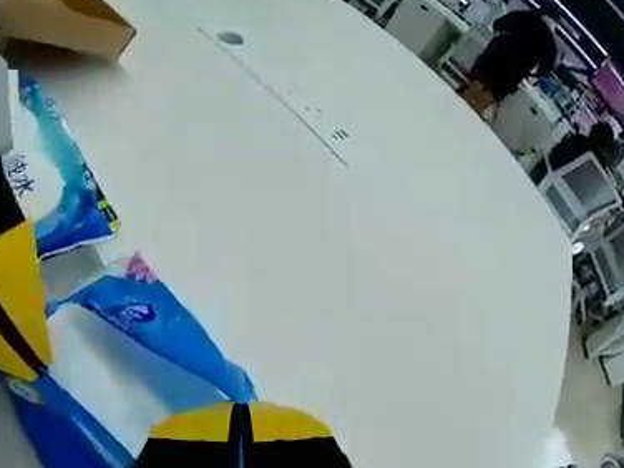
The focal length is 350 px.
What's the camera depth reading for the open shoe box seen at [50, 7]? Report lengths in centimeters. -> 17.3
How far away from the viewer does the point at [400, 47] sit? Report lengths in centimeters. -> 80.1
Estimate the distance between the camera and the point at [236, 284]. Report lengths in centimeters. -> 23.6
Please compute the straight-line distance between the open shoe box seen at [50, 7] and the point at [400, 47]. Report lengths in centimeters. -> 82.2
